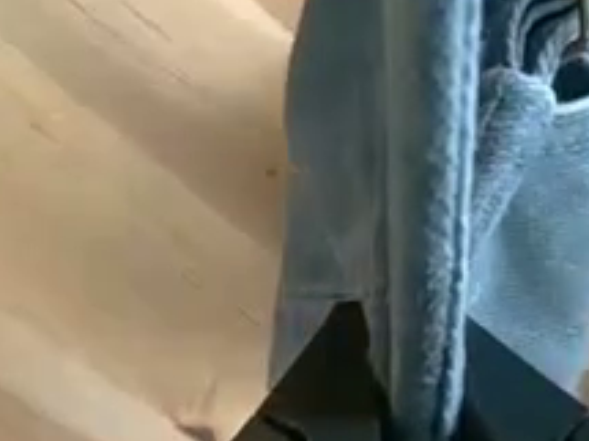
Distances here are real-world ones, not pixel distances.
**Question:** What's the as-the-crow-flies distance from pixel (173, 239) to pixel (415, 220)? A rough figure will do. Write numbers in words.
**Answer:** five inches

**Question:** What's the as-the-crow-flies distance from pixel (398, 299) to pixel (83, 31)? A rough figure will do. Write numbers in words.
**Answer:** five inches

**Question:** What's the as-the-crow-flies distance from pixel (434, 275) to pixel (1, 53)? A rough figure will do. Write numbers in words.
**Answer:** five inches

**Question:** Which is the closer of the two, pixel (434, 275) or pixel (83, 31)?
**Answer:** pixel (434, 275)

